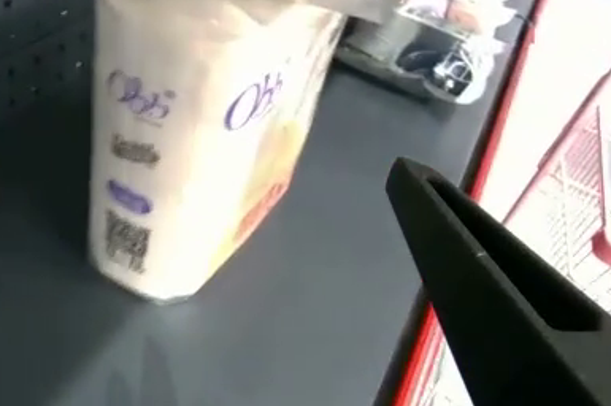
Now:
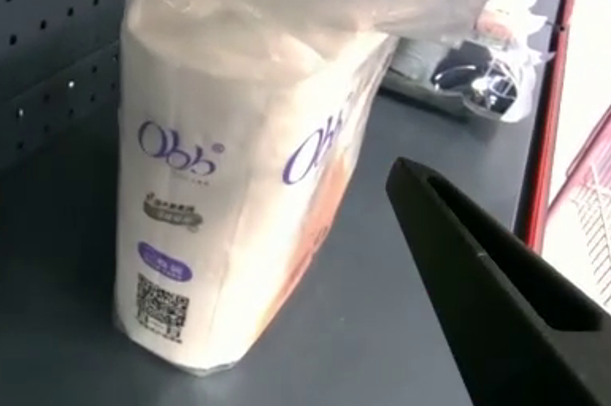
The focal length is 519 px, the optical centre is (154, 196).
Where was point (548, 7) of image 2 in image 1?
[523, 1]
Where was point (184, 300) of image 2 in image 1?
[145, 232]
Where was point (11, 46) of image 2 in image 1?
[6, 10]
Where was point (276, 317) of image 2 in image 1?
[232, 261]
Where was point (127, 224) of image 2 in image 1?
[99, 165]
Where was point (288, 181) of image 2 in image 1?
[229, 127]
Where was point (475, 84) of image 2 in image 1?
[436, 68]
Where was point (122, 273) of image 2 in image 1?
[95, 211]
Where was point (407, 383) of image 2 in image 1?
[339, 318]
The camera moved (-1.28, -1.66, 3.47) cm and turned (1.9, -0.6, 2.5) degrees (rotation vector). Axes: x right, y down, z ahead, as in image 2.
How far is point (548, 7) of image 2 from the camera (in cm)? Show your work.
Match in image 1: (523, 1)
Lens distortion: small
Without the rotation = (523, 1) rotated by (-1.9, 0.6, -2.5) degrees = (518, 3)
Shift in x = 518 - 548 = -30 px
Pixels from centre = 518 - 154 = 364 px
Depth = (focal length × move right - pixels from centre × move ahead) / shift = (519 × (-1.28) - 364 × 3.47) / (-30) = (-664.32 - 1263.08) / (-30) = -1927.4 / (-30) = 64.2 cm
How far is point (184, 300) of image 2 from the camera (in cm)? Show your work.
Match in image 1: (145, 232)
Lens distortion: small
Without the rotation = (145, 232) rotated by (-1.9, 0.6, -2.5) degrees = (152, 250)
Shift in y = 250 - 300 = -50 px
Pixels from centre = 250 - 196 = 54 px
Depth = (focal length × move down - pixels from centre × move ahead) / shift = (519 × (-1.66) - 54 × 3.47) / (-50) = (-861.54 - 187.38) / (-50) = -1048.92 / (-50) = 21.0 cm
